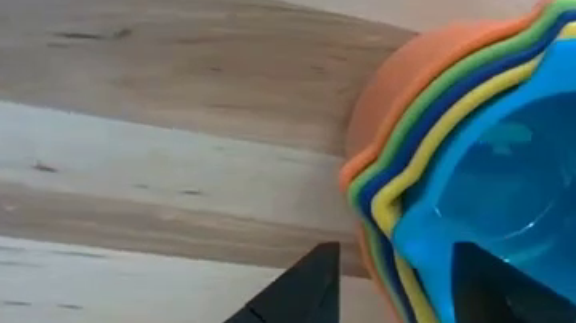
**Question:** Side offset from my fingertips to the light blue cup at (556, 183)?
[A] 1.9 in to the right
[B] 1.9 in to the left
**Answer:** [A] 1.9 in to the right

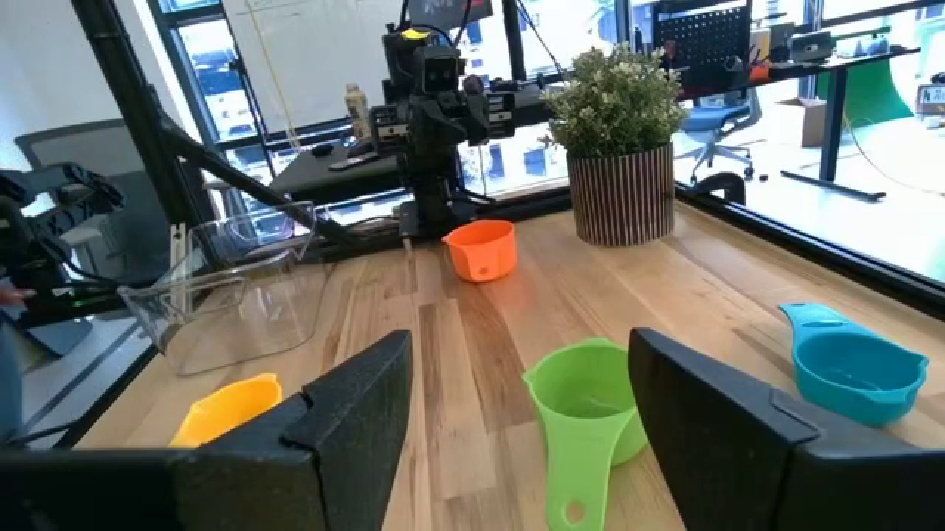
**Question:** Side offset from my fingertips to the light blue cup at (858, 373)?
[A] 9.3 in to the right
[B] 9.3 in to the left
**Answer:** [A] 9.3 in to the right

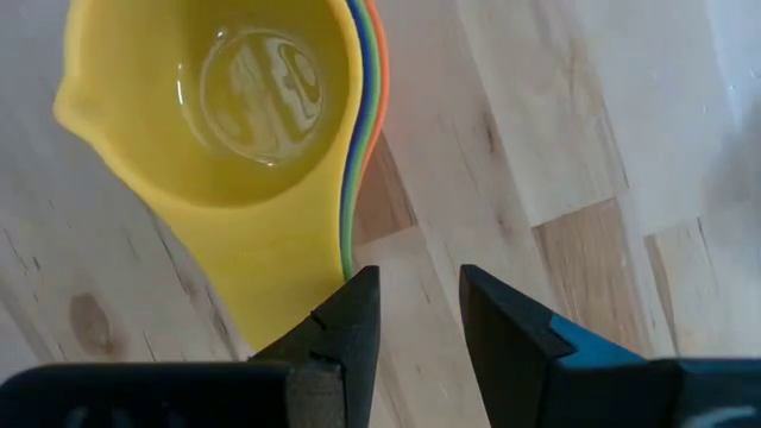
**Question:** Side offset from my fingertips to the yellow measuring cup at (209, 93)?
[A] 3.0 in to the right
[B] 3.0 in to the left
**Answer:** [B] 3.0 in to the left

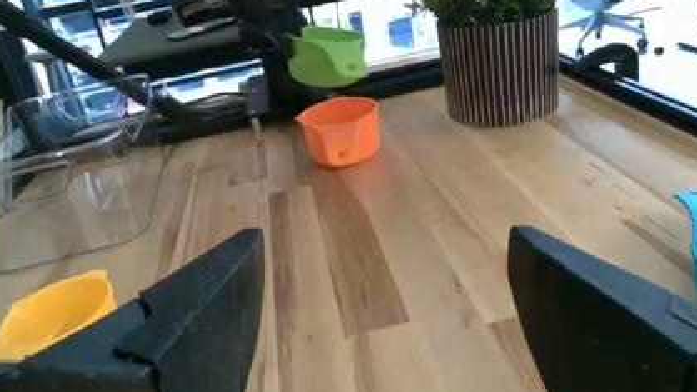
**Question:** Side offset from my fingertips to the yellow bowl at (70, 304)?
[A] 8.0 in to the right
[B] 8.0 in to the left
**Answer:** [B] 8.0 in to the left

